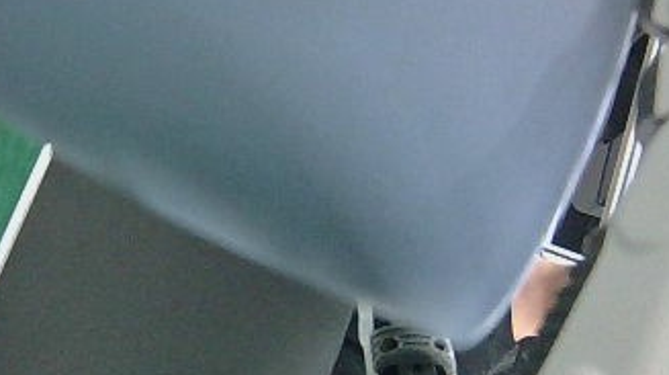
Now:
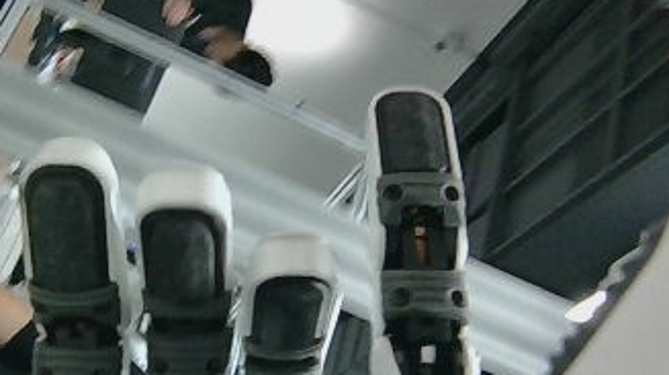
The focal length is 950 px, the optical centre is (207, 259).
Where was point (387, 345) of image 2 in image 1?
moved
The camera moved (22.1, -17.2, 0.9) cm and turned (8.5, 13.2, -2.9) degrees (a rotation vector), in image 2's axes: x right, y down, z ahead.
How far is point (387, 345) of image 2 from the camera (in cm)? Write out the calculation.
Match in image 1: it moved, so can't triangulate
Estimated depth ≈ 18.4 cm
